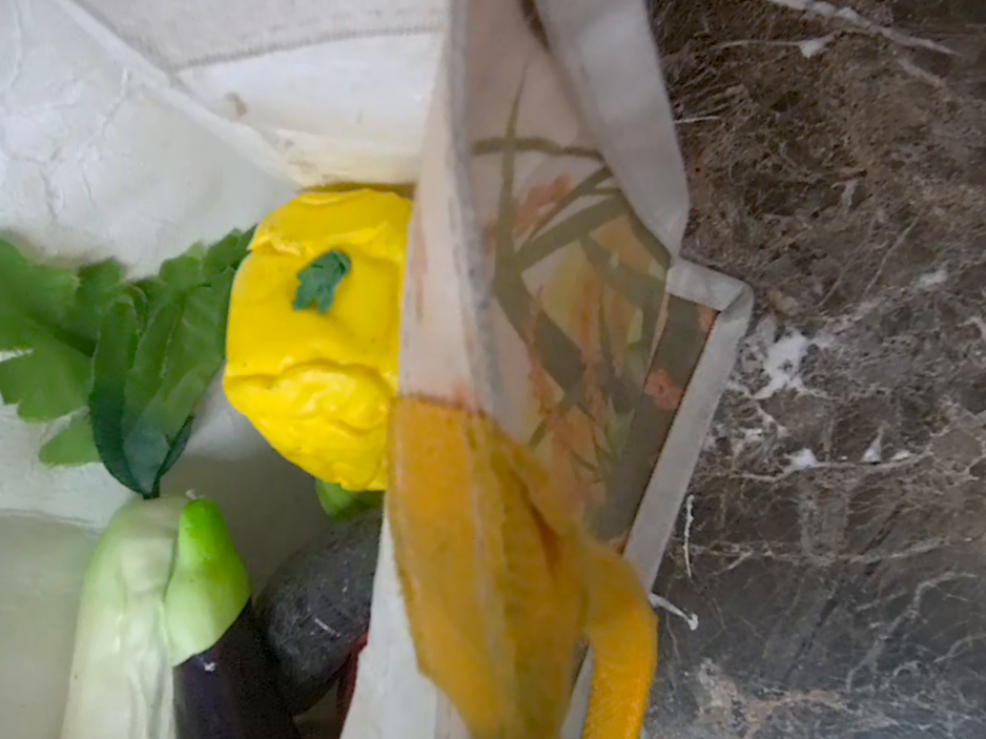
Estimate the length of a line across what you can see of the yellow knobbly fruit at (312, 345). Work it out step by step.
True size ~ 5.8 cm
Endpoints: (303, 469), (325, 189)
Size in pixels = sqrt((325 - 303)**2 + (469 - 189)**2) = 281 px
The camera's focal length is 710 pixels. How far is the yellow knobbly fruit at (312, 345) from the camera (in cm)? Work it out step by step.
Depth = focal length * true size / size in pixels = 710 * 5.8 / 281 = 14.7 cm
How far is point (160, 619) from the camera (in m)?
0.211
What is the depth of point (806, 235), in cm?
26.3
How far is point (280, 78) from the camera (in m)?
0.127
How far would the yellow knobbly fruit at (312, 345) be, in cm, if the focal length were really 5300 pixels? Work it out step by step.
Depth = focal length * true size / size in pixels = 5300 * 5.8 / 281 = 109.4 cm
